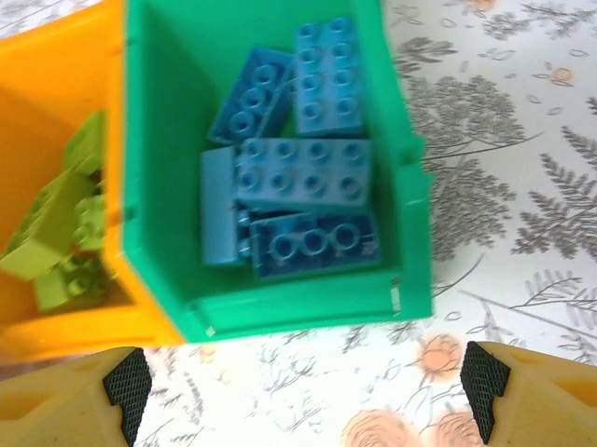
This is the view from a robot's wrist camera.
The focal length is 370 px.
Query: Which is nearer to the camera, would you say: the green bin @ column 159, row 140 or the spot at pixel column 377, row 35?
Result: The spot at pixel column 377, row 35.
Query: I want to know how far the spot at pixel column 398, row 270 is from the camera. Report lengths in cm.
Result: 14.9 cm.
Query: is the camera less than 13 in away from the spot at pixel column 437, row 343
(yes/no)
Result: Yes.
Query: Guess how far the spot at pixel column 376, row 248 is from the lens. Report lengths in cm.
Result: 17.6 cm.
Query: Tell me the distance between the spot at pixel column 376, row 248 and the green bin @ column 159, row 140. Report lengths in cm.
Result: 11.5 cm.
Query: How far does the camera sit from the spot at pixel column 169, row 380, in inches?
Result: 8.5 in.
